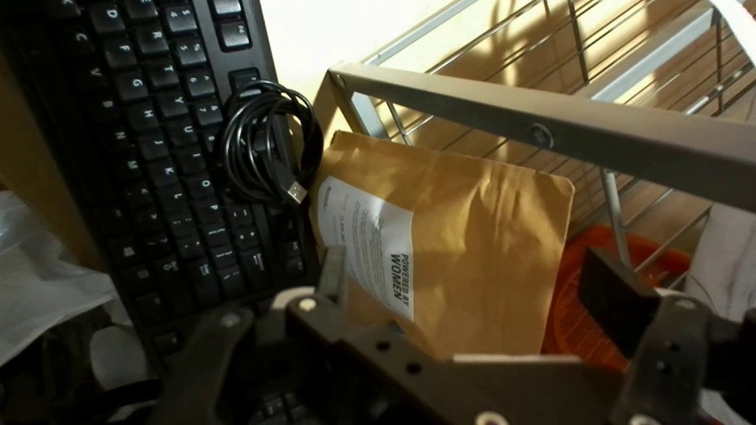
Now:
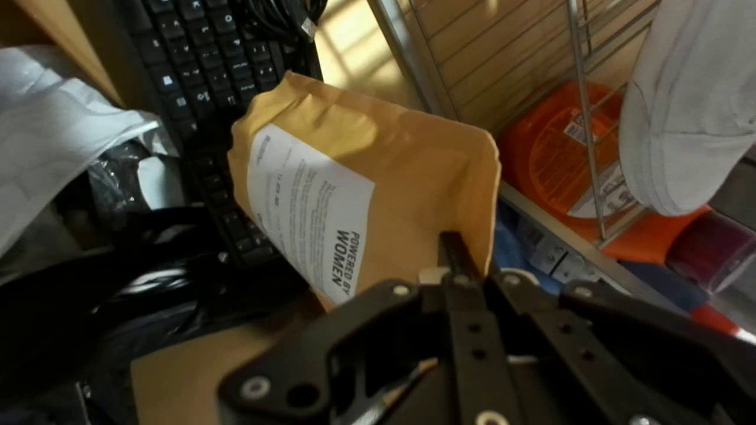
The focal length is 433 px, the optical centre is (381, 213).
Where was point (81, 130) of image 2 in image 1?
[29, 299]
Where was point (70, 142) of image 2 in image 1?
[13, 314]
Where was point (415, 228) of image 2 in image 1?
moved
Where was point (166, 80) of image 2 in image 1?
[127, 252]
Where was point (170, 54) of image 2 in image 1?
[135, 224]
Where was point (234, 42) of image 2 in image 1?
[211, 207]
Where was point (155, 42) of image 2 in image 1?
[117, 212]
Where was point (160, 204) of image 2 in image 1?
[116, 379]
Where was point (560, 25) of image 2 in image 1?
[575, 172]
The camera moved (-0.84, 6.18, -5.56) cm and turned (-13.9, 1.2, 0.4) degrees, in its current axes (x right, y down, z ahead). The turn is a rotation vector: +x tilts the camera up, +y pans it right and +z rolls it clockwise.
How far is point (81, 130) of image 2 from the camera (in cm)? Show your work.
Match in image 1: (29, 299)
Lens distortion: small
With the camera's turn undone = (29, 299) rotated by (13.9, -1.2, -0.4) degrees = (21, 196)
Disparity in y = 196 - 130 = 66 px
Pixels from centre = 196 - 213 = -17 px
Depth = (focal length * move down - pixels from centre * move ahead) / disparity = (433 * 6.18 - (-17) * (-5.56)) / 66 = (2675.94 - 94.52) / 66 = 2581.42 / 66 = 39.1 cm
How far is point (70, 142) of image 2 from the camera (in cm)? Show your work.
Match in image 1: (13, 314)
Lens distortion: small
With the camera's turn undone = (13, 314) rotated by (13.9, -1.2, -0.4) degrees = (8, 211)
Disparity in y = 211 - 142 = 69 px
Pixels from centre = 211 - 213 = -2 px
Depth = (focal length * move down - pixels from centre * move ahead) / disparity = (433 * 6.18 - (-2) * (-5.56)) / 69 = (2675.94 - 11.12) / 69 = 2664.82 / 69 = 38.6 cm
